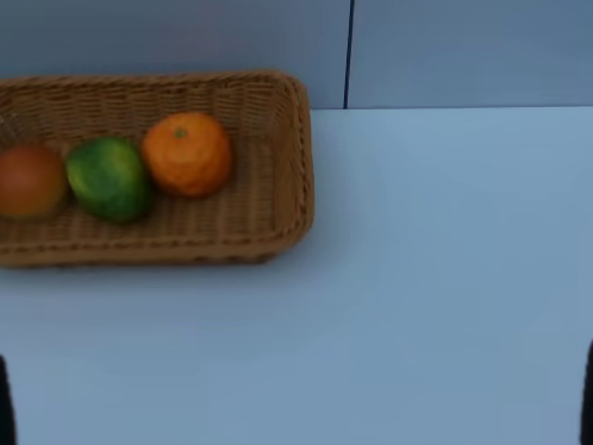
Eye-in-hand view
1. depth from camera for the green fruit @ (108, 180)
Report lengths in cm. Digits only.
55.0
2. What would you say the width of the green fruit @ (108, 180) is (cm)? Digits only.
5.7
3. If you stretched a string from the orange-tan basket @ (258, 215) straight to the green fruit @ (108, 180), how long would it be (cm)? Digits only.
12.6
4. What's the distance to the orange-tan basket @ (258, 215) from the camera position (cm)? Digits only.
60.0
